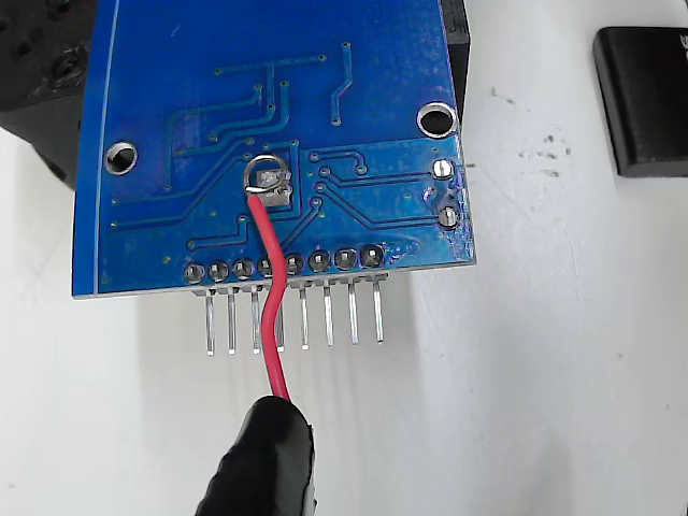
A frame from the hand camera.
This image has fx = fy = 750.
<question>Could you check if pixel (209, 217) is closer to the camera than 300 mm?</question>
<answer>Yes.</answer>
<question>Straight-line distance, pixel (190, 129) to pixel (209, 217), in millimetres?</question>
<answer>22 mm.</answer>
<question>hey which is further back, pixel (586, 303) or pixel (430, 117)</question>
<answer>Pixel (586, 303).</answer>
